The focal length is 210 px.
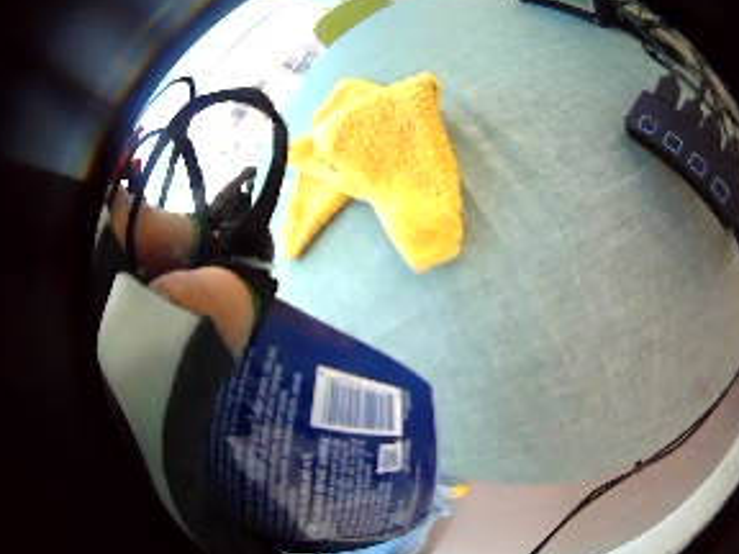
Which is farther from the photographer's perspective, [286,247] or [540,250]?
[286,247]

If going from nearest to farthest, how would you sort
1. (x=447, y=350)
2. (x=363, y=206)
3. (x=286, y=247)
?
(x=447, y=350) → (x=363, y=206) → (x=286, y=247)

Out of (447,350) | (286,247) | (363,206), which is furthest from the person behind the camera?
(286,247)

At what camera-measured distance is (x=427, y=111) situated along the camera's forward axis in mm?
100

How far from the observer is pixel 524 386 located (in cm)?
9.6

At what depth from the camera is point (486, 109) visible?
105mm

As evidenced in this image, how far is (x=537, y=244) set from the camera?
91 millimetres

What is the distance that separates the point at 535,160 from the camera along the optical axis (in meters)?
0.087

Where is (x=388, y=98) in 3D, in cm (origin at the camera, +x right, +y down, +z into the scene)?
(0.4, -12.6, 11.4)

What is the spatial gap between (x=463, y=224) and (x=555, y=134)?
0.092 metres

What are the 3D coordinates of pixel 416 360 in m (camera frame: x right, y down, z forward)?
(0.035, 0.066, 0.155)

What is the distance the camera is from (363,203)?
0.189 meters

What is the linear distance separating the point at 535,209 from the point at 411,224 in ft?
0.253

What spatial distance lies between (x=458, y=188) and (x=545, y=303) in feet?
0.288

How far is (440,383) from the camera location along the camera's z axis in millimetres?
141

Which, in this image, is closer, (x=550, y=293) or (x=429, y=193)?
(x=550, y=293)

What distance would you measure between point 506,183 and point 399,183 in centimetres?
7.5

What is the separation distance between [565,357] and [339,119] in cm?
25.2

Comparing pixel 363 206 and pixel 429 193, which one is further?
pixel 363 206

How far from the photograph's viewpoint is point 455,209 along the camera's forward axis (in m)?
0.113

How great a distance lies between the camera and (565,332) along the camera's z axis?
7.9 centimetres

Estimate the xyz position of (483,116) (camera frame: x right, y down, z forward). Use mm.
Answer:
(74, -120, 107)

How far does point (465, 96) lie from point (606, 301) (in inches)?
7.15
